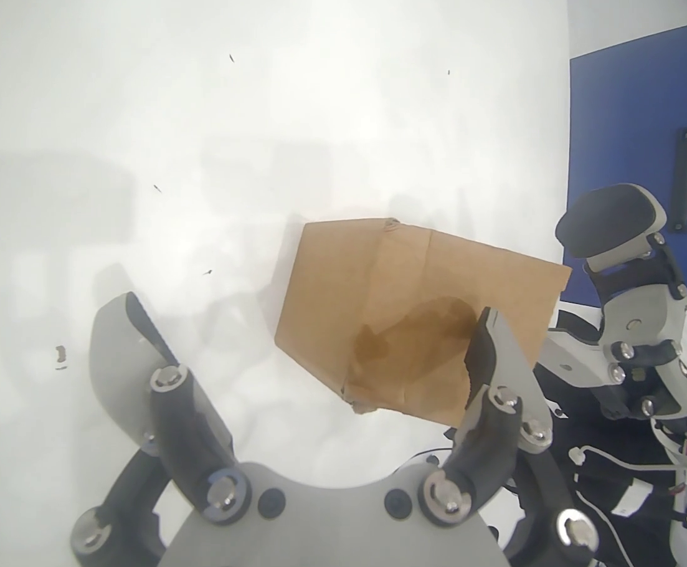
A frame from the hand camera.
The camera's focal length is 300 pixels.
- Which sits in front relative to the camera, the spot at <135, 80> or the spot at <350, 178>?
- the spot at <135, 80>
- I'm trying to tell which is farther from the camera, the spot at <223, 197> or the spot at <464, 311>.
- the spot at <223, 197>
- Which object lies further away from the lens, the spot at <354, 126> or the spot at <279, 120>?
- the spot at <354, 126>
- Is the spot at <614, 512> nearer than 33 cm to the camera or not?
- yes
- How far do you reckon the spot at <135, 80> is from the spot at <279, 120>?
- 7.2 cm
